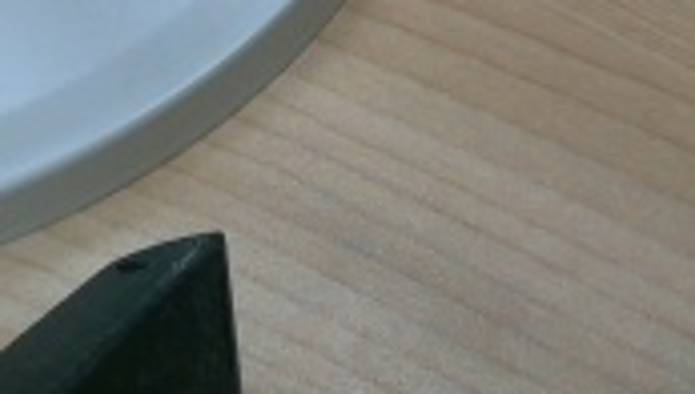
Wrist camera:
Can you tell how far the spot at pixel x=287, y=78 is from the camera? Roughly is fine.
=> Seen from the camera, the spot at pixel x=287, y=78 lies at a depth of 14 centimeters.
how far is it the spot at pixel x=560, y=255 to the spot at pixel x=287, y=78
Roughly is fine.
=> Measured in 3D, the distance from the spot at pixel x=560, y=255 to the spot at pixel x=287, y=78 is 5 centimeters.
I want to know how far the spot at pixel x=415, y=299 is from the spot at pixel x=640, y=182. Roughly is fine.
=> The direct distance between the spot at pixel x=415, y=299 and the spot at pixel x=640, y=182 works out to 4 centimeters.
Give me the direct distance from the spot at pixel x=584, y=18 to the spot at pixel x=30, y=86. Roughly is fine.
=> The actual distance between the spot at pixel x=584, y=18 and the spot at pixel x=30, y=86 is close to 8 centimeters.
What depth does the camera see the spot at pixel x=30, y=86 at? Roughly is fine.
=> The camera depth at the spot at pixel x=30, y=86 is 13 centimeters.
